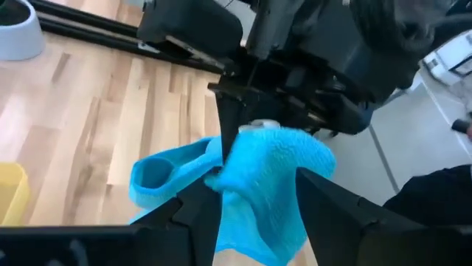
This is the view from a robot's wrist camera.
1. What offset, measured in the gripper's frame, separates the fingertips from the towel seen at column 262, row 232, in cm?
Right: 0 centimeters, then down: 2 centimeters, then back: 1 centimeter
